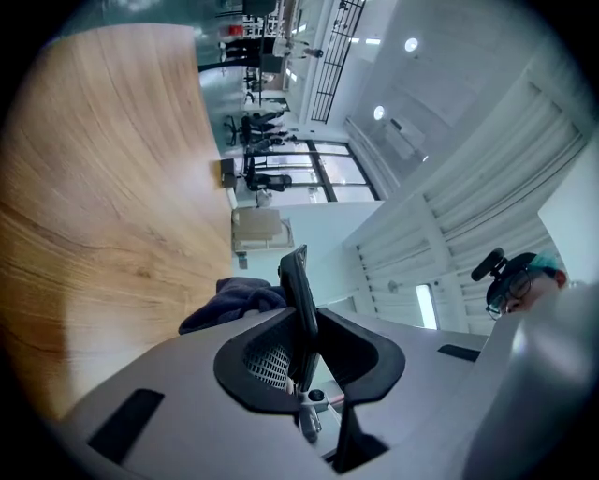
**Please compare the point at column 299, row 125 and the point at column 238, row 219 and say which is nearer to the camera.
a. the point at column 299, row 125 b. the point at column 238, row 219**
b.

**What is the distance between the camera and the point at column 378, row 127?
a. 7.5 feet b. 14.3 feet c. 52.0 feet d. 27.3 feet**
b.

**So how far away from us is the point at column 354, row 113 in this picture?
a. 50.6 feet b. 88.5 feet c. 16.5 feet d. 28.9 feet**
c.

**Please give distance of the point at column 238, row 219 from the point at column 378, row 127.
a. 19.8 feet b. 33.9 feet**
a.

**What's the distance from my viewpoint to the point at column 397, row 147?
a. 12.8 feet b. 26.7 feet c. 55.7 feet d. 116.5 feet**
a.

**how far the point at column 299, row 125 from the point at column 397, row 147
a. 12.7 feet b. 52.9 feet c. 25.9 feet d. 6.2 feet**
a.

